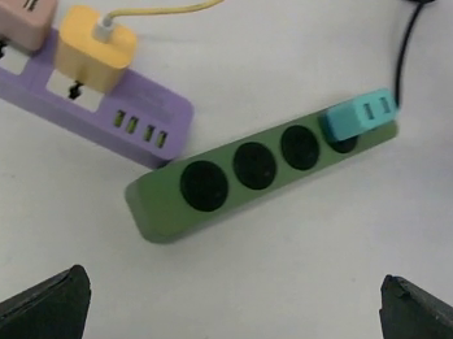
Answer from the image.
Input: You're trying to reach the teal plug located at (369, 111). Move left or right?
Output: Right, no doubt.
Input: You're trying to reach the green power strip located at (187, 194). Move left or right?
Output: Left, no doubt.
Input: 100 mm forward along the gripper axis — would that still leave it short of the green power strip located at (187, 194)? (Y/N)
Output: Y
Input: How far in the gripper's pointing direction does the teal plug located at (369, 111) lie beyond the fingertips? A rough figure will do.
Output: 23 cm in the pointing direction.
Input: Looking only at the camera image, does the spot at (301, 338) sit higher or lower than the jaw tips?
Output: In the camera image, the spot at (301, 338) appears lower than the jaw tips.
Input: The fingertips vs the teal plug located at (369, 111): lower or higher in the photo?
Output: In the photo, the fingertips appear lower than the teal plug located at (369, 111).
